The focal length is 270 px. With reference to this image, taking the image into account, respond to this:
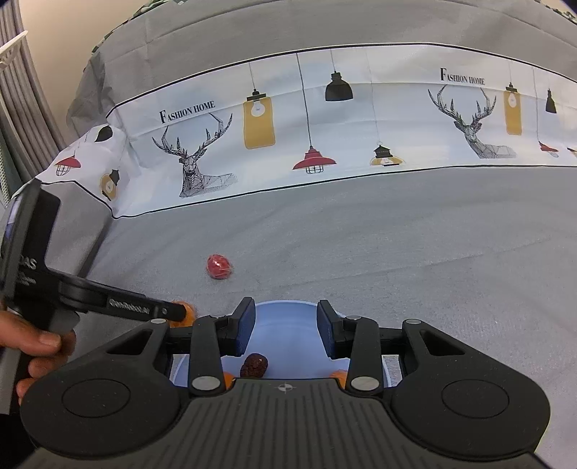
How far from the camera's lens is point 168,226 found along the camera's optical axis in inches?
17.75

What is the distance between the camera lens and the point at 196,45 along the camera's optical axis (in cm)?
43.6

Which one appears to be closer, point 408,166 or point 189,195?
point 408,166

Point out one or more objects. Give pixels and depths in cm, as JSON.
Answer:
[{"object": "plate", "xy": [288, 312], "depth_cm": 27.1}, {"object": "dark red fruit", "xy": [254, 364], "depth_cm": 23.8}]

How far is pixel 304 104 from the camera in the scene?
48.7 cm

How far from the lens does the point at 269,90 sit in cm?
48.8

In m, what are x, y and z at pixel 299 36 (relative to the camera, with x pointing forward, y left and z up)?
(0.428, -0.026, 0.415)

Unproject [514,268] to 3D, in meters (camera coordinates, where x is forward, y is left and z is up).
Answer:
(0.255, -0.295, -0.033)

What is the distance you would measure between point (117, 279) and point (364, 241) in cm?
38.4

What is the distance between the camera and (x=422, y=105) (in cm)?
46.6

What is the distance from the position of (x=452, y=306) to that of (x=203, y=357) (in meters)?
0.276

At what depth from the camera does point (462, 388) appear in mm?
48

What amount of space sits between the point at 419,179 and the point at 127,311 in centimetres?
45.5

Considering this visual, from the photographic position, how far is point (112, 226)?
1.598 ft

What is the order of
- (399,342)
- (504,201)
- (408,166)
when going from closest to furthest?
1. (399,342)
2. (504,201)
3. (408,166)

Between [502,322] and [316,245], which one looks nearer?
[502,322]

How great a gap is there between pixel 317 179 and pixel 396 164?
0.498 feet

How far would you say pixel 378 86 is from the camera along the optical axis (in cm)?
45.7
